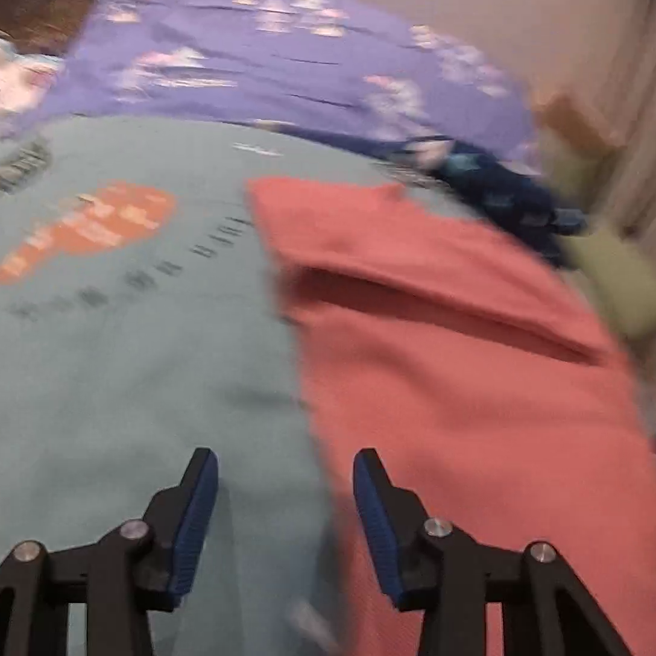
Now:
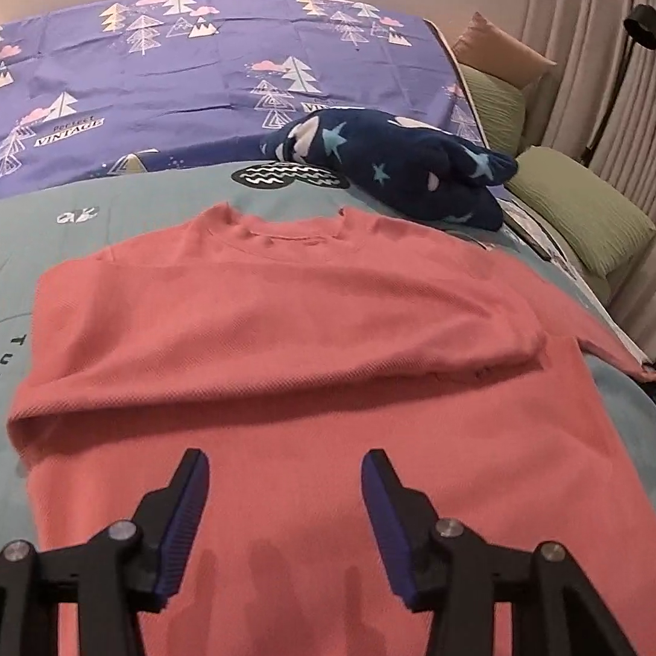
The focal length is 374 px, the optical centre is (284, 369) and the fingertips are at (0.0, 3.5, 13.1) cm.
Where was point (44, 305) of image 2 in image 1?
[272, 203]
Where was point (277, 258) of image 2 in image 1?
[445, 238]
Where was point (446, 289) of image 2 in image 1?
[548, 295]
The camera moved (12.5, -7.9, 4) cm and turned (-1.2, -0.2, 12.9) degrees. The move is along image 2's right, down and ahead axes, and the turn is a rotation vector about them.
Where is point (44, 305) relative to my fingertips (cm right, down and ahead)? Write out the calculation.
In image 1: (272, 203)
Lens distortion: too large to triangulate
Depth by eye ~ 20.9 cm
Right of the camera ~ -15.9 cm
Down from the camera ~ -4.2 cm
From the fingertips = (right, down, depth) - fingertips = (-15.9, -4.2, 20.9) - (0.0, 3.5, 13.1) = (-15.9, -7.7, 7.8) cm
Is that point where the fingertips would close? no
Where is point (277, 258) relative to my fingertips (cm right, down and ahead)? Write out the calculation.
In image 1: (445, 238)
Lens distortion: too large to triangulate
Depth by eye ~ 26.8 cm
Right of the camera ~ -0.6 cm
Down from the camera ~ -8.1 cm
From the fingertips = (right, down, depth) - fingertips = (-0.6, -8.1, 26.8) - (0.0, 3.5, 13.1) = (-0.6, -11.6, 13.7) cm
Is that point where the fingertips would close? no
